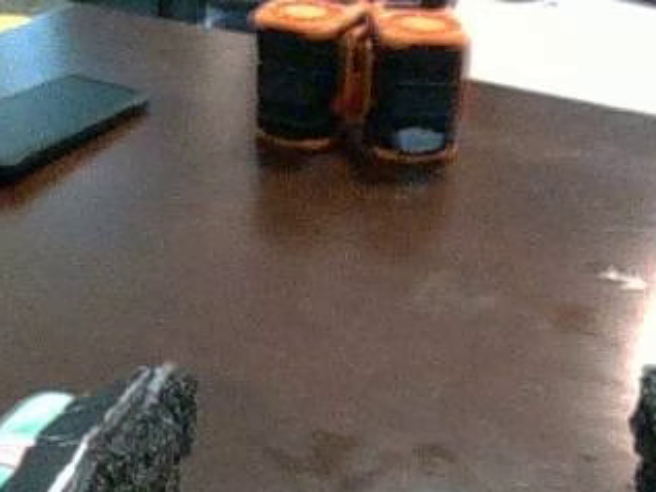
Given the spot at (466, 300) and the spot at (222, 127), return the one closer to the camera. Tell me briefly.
The spot at (466, 300), it seems.
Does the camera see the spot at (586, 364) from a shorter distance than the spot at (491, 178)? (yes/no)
Yes
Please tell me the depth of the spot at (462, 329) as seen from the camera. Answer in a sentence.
Its depth is about 408 millimeters.
